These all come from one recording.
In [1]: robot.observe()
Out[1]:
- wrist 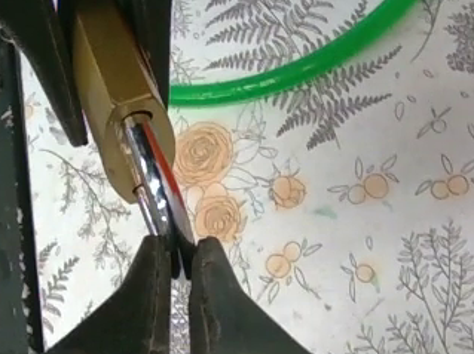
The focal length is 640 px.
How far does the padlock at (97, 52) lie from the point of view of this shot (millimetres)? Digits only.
137
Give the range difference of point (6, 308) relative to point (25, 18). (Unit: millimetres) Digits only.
235
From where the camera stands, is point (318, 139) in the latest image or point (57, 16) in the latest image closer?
point (57, 16) in the latest image
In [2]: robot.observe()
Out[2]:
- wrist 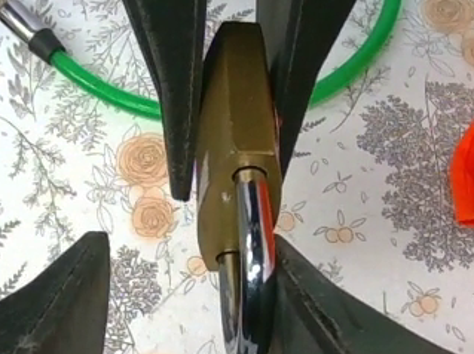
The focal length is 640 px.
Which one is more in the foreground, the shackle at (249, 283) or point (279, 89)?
shackle at (249, 283)
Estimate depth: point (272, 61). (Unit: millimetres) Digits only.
152
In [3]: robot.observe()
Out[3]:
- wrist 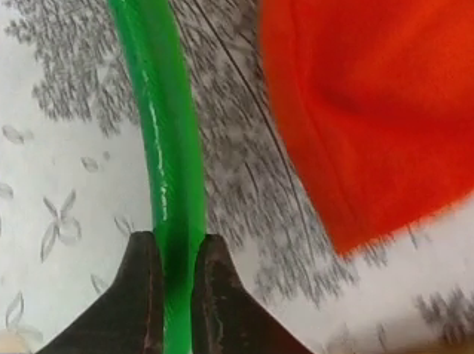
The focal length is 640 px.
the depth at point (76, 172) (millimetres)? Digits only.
168
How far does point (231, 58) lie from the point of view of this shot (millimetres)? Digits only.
163
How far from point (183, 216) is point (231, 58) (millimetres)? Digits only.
49
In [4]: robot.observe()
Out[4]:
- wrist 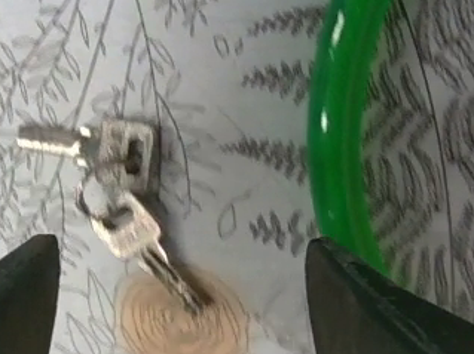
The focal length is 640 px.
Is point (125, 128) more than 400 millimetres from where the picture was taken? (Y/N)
N.
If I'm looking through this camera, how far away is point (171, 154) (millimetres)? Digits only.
169
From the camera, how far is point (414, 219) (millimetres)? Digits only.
161
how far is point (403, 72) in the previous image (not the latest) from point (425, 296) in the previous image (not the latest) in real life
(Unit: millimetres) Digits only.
65
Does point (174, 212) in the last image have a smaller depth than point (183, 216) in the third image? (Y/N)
N.
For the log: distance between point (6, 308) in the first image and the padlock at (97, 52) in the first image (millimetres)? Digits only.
273
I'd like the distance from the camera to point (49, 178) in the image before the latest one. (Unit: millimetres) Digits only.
167
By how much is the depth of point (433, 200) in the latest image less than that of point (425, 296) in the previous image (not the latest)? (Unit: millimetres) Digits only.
26
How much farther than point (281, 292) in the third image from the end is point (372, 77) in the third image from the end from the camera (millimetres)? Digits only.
327
